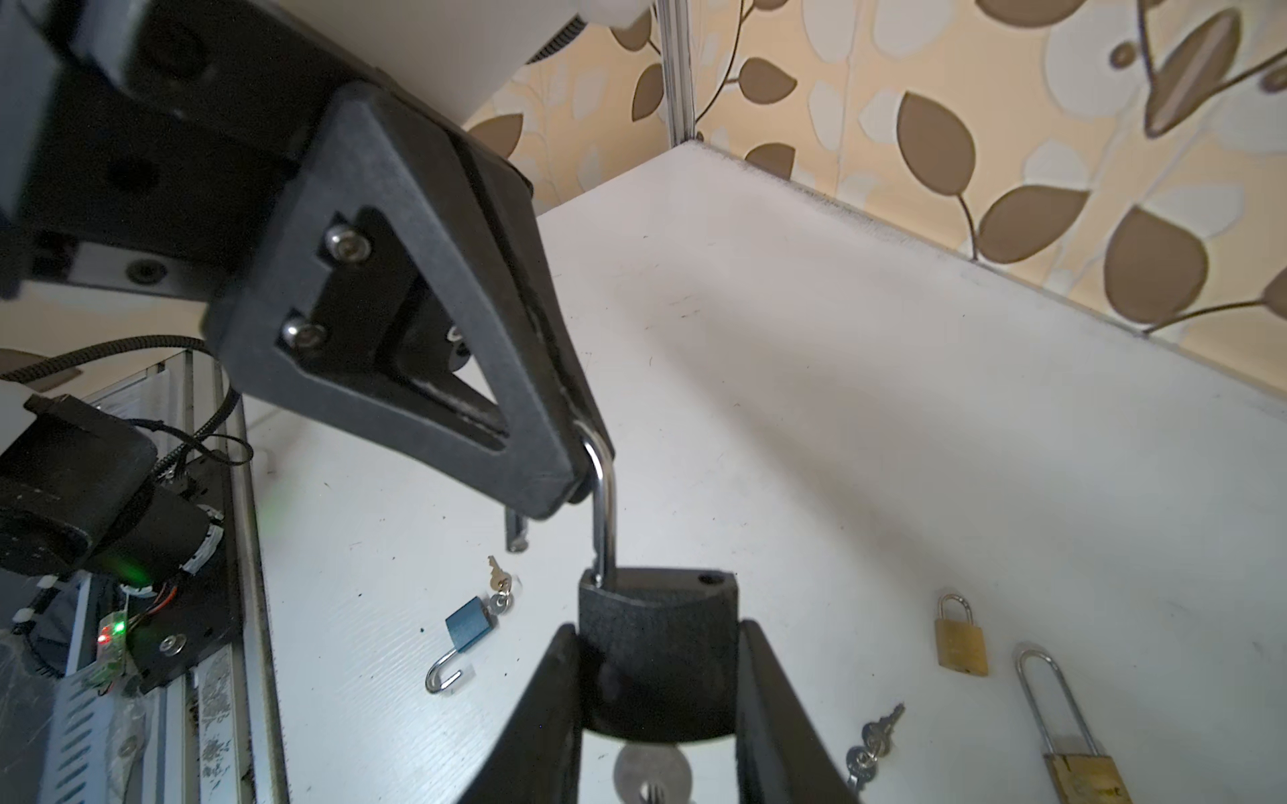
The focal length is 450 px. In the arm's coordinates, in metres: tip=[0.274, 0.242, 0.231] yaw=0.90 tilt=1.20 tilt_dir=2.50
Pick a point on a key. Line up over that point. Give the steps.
Key: pixel (878, 732)
Going straight down, the gripper lands at: (654, 648)
Offset right in the image: about 0.106 m
Offset up in the image: about 0.008 m, after correcting for the viewing angle (in raw pixels, the point is below the landing spot)
Image right, in the arm's axes = (cos(yaw), sin(yaw)) = (cos(0.90), sin(0.90)) = (0.622, 0.783)
Image up, in the arm's axes = (-sin(yaw), cos(yaw)) = (-0.783, 0.622)
Move = offset right * image right + offset up * image up = 0.106 * (0.622, 0.783) + 0.008 * (-0.783, 0.622) = (0.060, 0.088) m
New position = tip + move = (0.274, 0.242) + (0.060, 0.088) = (0.334, 0.330) m
Length of the move = sqrt(0.060^2 + 0.088^2) = 0.107 m
Already lined up (within 0.02 m)? 0.107 >= 0.02, so no
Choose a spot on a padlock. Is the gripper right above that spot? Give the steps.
Padlock: pixel (962, 654)
Going straight down, the gripper lands at: (654, 648)
Offset right in the image: about 0.163 m
Offset up in the image: about 0.041 m
Image right, in the arm's axes = (cos(yaw), sin(yaw)) = (cos(0.90), sin(0.90)) = (0.622, 0.783)
Image up, in the arm's axes = (-sin(yaw), cos(yaw)) = (-0.783, 0.622)
Move = offset right * image right + offset up * image up = 0.163 * (0.622, 0.783) + 0.041 * (-0.783, 0.622) = (0.069, 0.153) m
New position = tip + move = (0.274, 0.242) + (0.069, 0.153) = (0.343, 0.395) m
Length of the move = sqrt(0.069^2 + 0.153^2) = 0.168 m
Lined up (within 0.02 m)? 0.168 >= 0.02, so no
